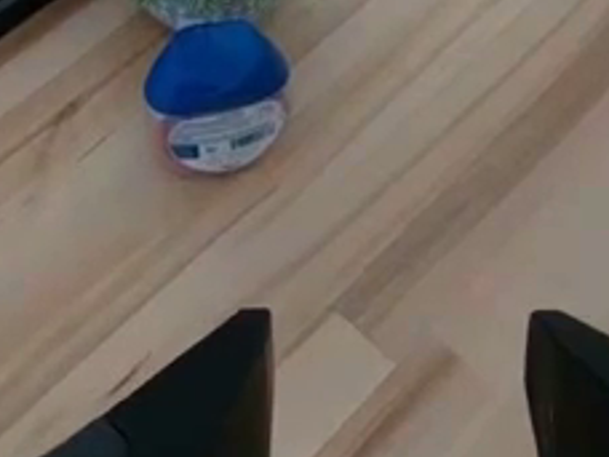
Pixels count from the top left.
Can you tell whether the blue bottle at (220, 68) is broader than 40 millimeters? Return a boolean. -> true
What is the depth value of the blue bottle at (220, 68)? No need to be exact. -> roughly 16 inches
